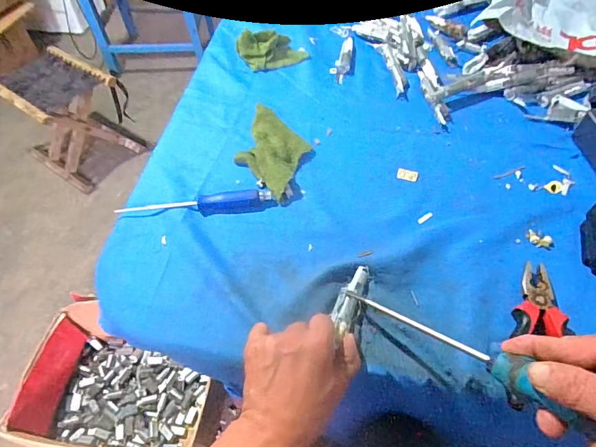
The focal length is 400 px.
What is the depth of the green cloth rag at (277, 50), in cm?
69.5
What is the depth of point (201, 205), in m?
0.49
